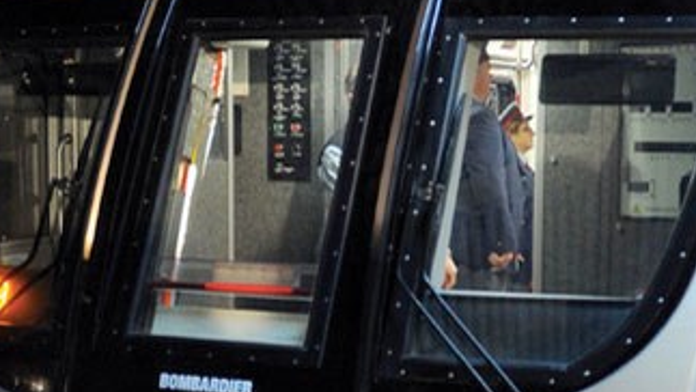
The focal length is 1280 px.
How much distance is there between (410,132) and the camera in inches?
107

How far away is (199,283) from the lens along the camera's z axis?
2932 mm

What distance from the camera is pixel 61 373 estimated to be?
112 inches

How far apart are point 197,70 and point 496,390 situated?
41.7 inches

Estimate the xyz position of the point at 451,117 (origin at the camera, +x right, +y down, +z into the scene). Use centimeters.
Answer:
(22, -17, 275)

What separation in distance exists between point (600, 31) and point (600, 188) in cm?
45

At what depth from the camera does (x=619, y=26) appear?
8.74ft

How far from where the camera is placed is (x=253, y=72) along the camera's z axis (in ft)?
10.3

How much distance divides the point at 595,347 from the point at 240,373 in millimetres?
741

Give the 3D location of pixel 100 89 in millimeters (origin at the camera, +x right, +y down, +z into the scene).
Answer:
(-597, -257, 3113)

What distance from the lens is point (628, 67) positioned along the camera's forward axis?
2812mm

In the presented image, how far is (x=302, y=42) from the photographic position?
306cm

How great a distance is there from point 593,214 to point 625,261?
0.51ft

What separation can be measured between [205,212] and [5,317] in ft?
1.72

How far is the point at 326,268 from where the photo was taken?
2.74 m

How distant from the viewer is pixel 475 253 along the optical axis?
3056 millimetres

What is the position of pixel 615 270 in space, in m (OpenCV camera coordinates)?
(0.60, 0.17, 2.86)

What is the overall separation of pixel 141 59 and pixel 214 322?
2.08 feet
